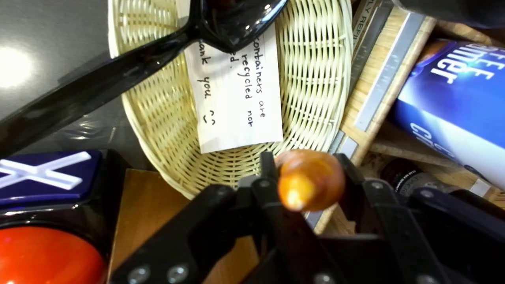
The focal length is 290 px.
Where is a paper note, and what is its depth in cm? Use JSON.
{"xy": [234, 79], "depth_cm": 24.5}
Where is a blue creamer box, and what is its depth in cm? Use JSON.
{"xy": [447, 109], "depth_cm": 17.8}
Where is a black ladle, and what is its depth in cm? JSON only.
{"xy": [227, 22], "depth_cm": 21.6}
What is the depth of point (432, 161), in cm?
26.1
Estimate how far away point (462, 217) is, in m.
0.105
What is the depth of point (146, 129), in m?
0.222
